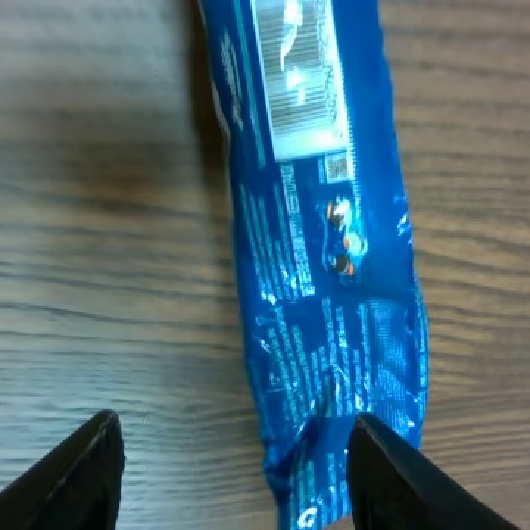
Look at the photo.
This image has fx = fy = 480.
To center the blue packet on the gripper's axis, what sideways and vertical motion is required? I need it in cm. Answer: right by 2.6, up by 0.8
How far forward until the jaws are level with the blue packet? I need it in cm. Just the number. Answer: 3.5
